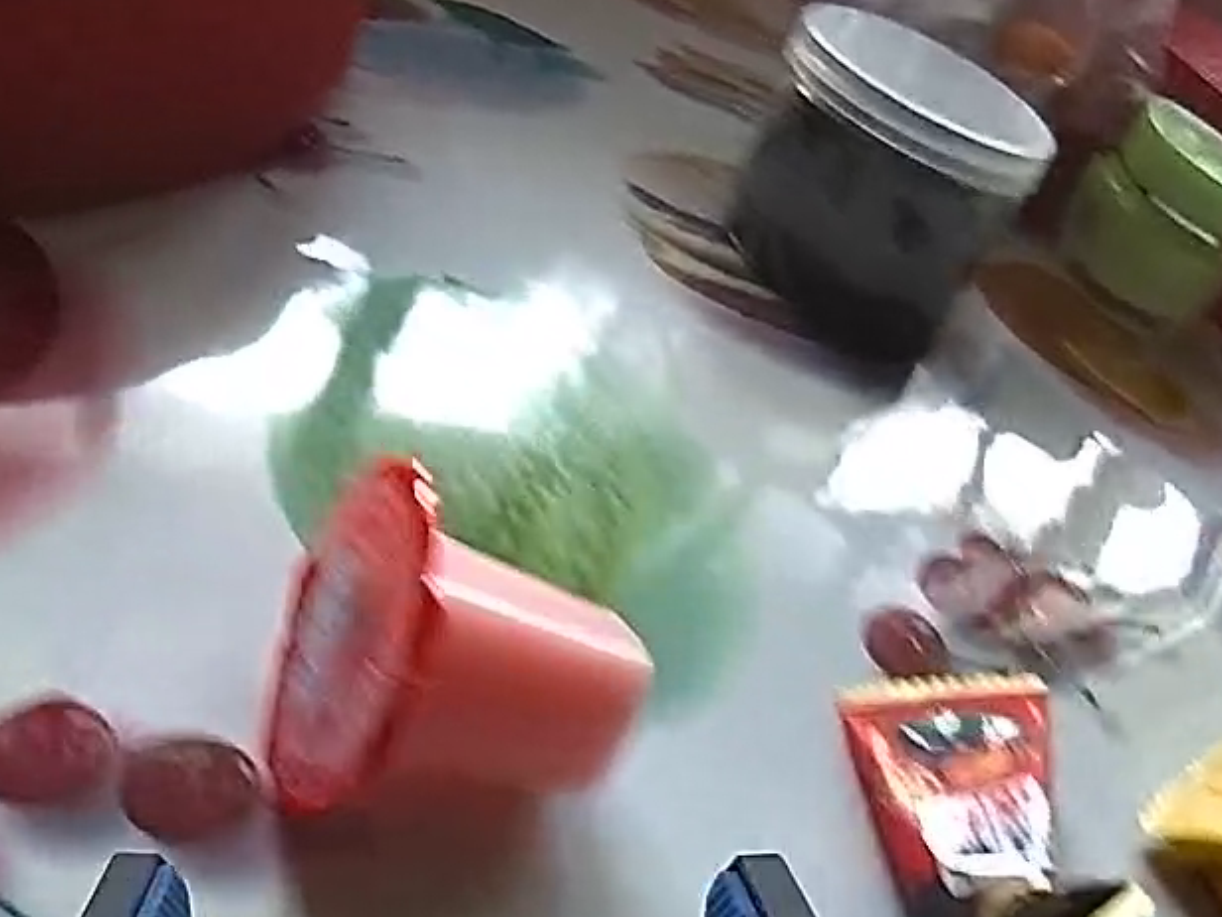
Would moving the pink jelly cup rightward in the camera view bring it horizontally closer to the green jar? Yes.
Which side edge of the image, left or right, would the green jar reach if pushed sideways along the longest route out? Left.
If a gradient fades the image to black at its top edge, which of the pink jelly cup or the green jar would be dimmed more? The green jar.
